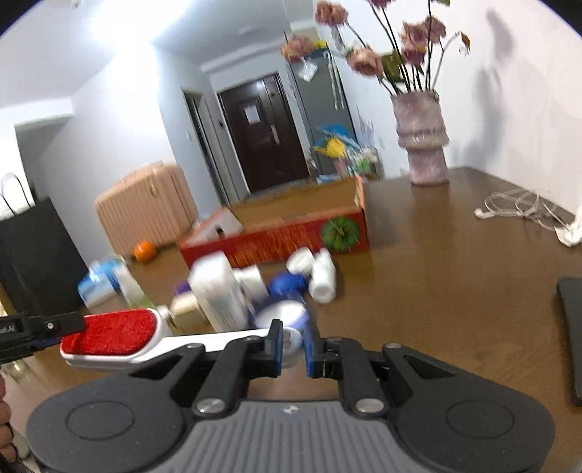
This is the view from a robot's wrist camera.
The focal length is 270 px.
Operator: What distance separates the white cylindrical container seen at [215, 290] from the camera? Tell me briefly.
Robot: Around 11.0 inches.
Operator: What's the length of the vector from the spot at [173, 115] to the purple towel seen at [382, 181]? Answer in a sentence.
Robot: I can't tell, because I don't see any purple towel.
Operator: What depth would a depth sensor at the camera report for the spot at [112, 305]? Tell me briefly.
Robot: Roughly 20.2 inches from the viewpoint.
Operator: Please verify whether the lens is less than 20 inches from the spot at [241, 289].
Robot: Yes
